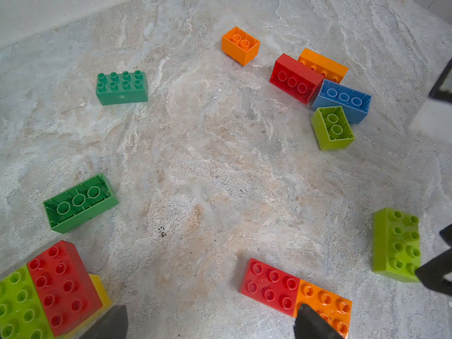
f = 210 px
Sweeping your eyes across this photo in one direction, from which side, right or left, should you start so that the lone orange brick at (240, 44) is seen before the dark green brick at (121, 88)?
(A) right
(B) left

A

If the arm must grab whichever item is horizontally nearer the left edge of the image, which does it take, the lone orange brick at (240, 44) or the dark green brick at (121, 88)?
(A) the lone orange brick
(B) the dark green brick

B

